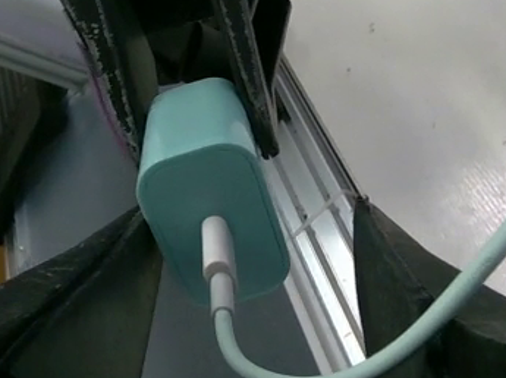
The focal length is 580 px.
Query: Is the teal charger at 200,163 located at the right of the gripper, in this picture? Write 1 for yes and 0 for no.
Result: 0
